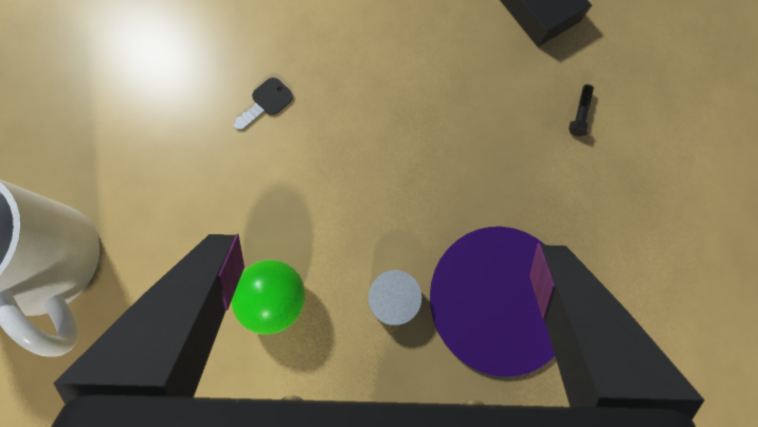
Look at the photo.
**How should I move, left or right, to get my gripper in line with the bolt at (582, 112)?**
right

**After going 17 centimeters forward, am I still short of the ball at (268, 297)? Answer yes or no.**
no

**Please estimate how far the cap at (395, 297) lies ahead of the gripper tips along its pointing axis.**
10.3 centimeters

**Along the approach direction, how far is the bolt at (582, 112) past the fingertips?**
21.4 centimeters

